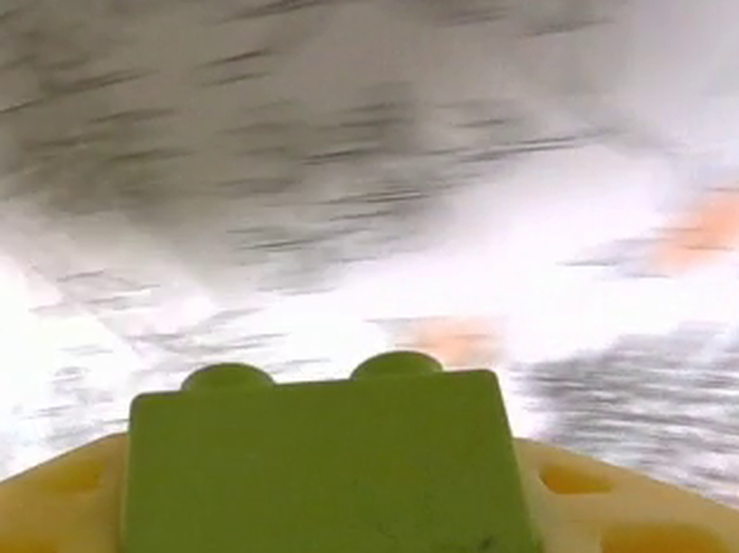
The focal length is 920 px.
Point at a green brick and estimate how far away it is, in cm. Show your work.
Pixel: (335, 547)
Edge pixels: (123, 531), (535, 531)
Size in the image = 535 - 123 = 412 px
Physical size ≈ 3.2 cm
Depth = focal length * physical size / size in the image = 920 * 3.2 / 412 = 7.1 cm
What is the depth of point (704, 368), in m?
0.16
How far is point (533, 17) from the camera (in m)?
0.10
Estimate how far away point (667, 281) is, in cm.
14.2
